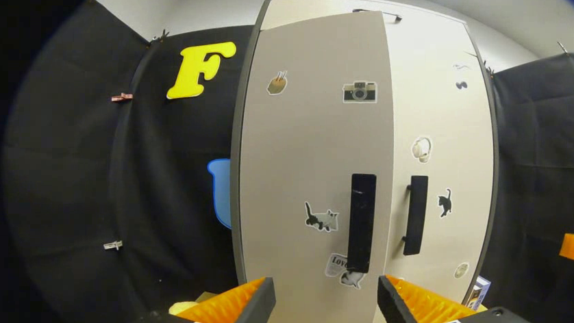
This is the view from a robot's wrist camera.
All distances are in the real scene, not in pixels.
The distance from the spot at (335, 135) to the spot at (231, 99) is 68.8 centimeters.
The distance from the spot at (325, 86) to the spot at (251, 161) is 18.4 centimeters.
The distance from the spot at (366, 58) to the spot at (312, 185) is 24.1 centimeters.
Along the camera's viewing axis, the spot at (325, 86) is 32.1 centimeters out.
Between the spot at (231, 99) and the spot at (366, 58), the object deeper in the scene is the spot at (231, 99).
